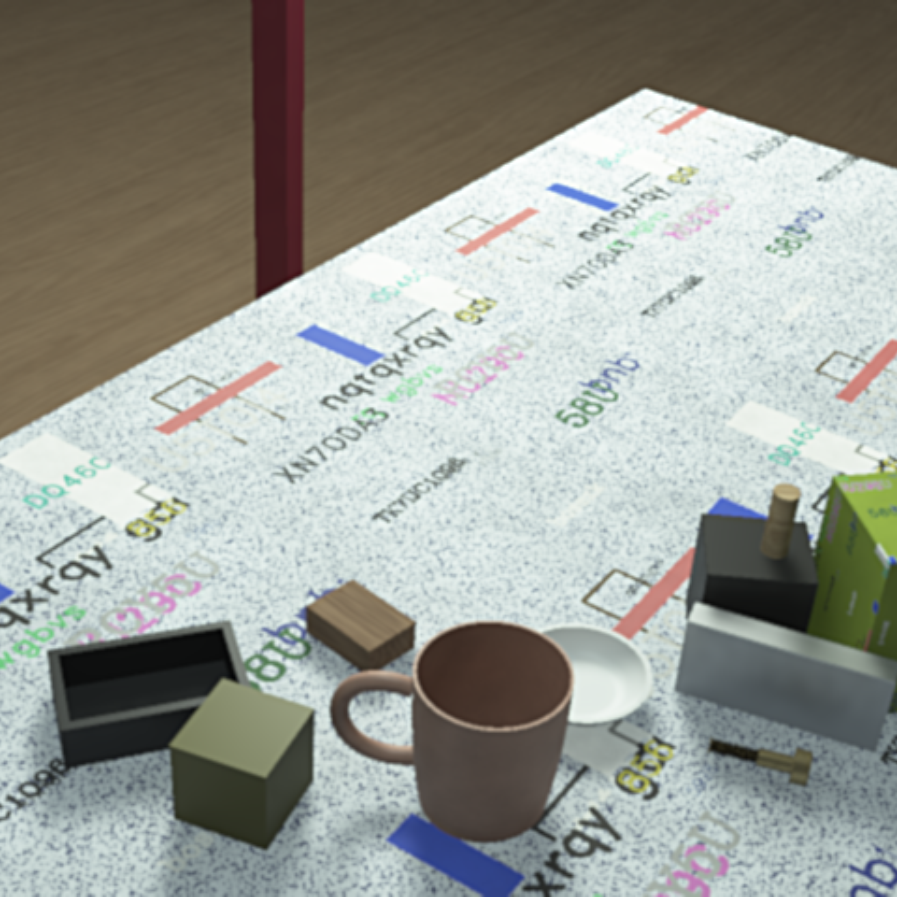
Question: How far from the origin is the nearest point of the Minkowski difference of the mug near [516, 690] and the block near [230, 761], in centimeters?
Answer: 0.7

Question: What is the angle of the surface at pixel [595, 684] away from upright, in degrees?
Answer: 90

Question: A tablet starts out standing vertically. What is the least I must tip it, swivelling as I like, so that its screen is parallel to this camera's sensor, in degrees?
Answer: 34

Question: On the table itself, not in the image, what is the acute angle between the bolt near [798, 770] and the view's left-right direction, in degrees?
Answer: 18

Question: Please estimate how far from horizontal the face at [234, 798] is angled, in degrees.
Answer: 90

